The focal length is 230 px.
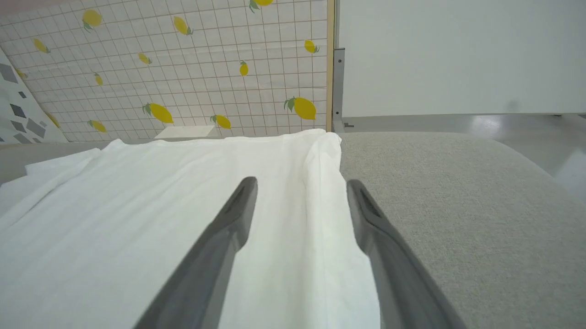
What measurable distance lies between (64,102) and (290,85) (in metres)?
0.986

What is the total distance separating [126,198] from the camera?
0.261 meters

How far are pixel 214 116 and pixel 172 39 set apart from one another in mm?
292

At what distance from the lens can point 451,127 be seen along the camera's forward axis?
3.285 feet

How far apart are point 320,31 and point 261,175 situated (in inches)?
23.40

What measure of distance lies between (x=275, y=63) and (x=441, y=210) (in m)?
0.687

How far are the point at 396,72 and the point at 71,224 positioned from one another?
1.031m

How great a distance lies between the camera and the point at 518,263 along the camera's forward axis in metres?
0.183

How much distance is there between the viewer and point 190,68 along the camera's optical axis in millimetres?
793

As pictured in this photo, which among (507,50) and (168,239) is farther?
(507,50)

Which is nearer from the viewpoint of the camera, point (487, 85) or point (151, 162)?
point (151, 162)

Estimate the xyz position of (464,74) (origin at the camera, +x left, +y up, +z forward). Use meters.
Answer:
(-0.685, 0.355, 0.874)

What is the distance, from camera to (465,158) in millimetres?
307

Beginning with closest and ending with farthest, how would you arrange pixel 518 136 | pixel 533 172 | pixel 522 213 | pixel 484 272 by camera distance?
pixel 484 272 < pixel 522 213 < pixel 533 172 < pixel 518 136

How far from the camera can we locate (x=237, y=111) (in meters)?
0.878

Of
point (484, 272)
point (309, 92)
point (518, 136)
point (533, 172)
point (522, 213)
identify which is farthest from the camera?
point (518, 136)

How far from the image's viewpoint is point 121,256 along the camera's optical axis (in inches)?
7.77

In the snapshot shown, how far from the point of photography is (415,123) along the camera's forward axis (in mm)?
1019

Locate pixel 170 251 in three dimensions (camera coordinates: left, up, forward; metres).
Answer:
(0.110, -0.079, 0.199)

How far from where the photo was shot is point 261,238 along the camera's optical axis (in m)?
0.204

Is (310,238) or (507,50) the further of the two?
(507,50)

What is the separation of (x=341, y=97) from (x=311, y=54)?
290 mm

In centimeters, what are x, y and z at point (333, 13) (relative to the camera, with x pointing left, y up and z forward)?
(-12.0, 44.3, 65.5)
